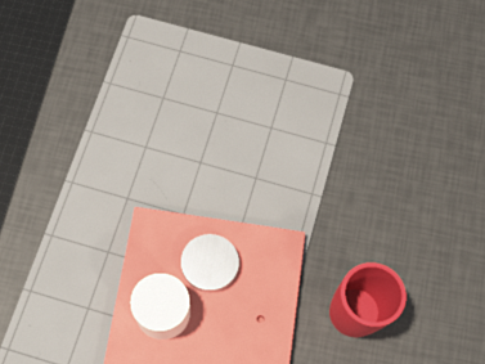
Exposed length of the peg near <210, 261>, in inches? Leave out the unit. 0.5
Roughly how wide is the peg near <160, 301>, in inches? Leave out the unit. 1.8
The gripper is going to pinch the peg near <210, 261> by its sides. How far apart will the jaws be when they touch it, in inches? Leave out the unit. 1.9
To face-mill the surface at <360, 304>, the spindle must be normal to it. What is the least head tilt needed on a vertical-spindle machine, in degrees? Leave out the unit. 0
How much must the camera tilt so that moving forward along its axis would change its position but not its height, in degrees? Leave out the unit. 68
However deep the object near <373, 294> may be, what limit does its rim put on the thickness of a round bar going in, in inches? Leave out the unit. 1.7
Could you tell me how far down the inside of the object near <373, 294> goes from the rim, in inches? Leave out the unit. 2.5
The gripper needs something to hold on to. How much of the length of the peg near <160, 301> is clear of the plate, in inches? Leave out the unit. 1.6
